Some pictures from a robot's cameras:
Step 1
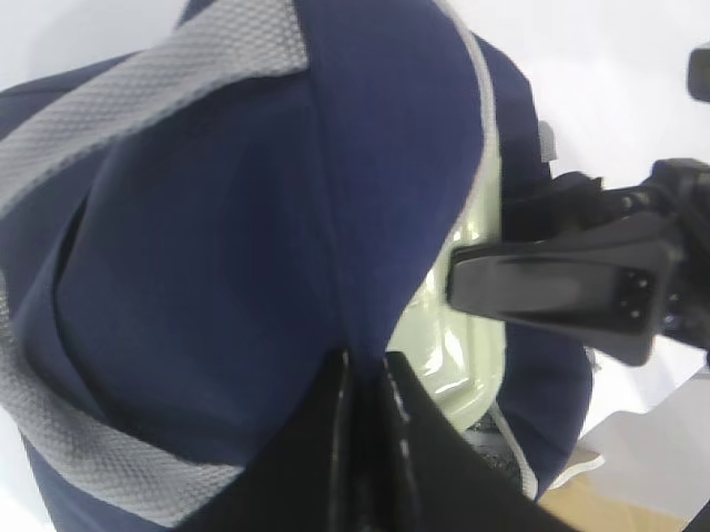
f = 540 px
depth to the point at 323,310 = 13 cm
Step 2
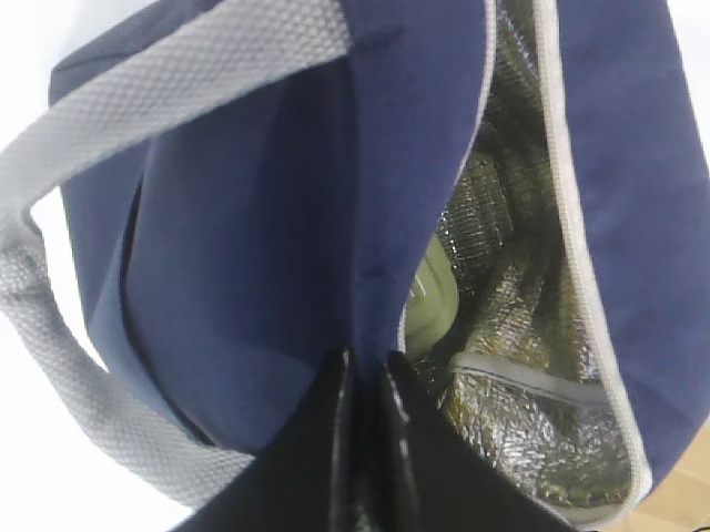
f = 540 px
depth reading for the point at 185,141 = 12 cm
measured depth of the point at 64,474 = 25 cm
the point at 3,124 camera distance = 25 cm
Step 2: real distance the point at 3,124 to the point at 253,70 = 20 cm
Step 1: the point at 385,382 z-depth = 10 cm
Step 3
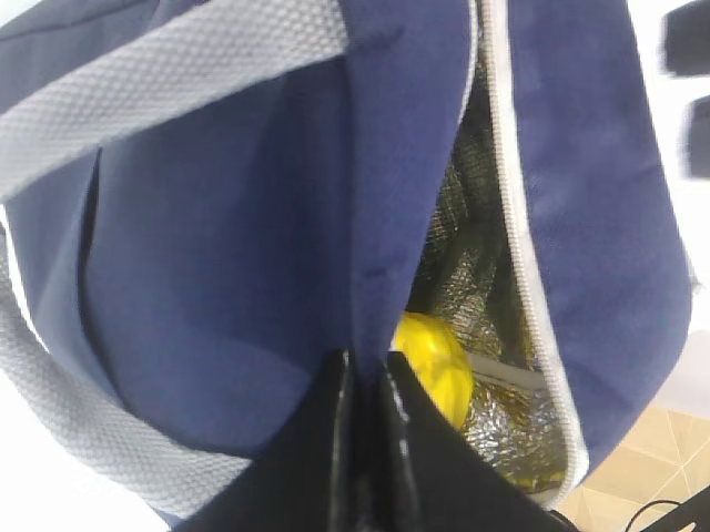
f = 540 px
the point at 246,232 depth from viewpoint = 13 cm
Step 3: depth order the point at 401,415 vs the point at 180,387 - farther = the point at 180,387
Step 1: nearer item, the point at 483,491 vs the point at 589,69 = the point at 483,491
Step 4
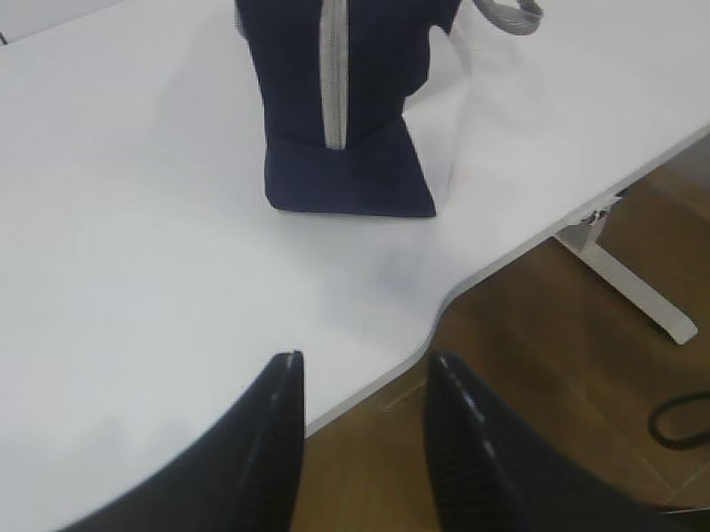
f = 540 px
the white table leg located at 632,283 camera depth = 128 cm
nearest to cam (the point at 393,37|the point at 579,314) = the point at 393,37
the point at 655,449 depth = 109 cm
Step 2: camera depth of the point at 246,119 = 11 cm
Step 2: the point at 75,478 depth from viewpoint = 26 cm
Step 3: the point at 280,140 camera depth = 12 cm
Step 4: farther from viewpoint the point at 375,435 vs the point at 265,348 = the point at 375,435
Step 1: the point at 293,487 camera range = 7 cm
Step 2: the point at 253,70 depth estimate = 10 cm
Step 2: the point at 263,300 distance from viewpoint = 12 cm
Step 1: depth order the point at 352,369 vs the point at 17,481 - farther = the point at 17,481
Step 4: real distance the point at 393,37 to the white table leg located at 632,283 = 117 cm
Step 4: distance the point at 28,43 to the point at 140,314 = 44 cm
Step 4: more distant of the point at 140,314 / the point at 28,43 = the point at 28,43
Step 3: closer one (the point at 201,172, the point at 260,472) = the point at 260,472
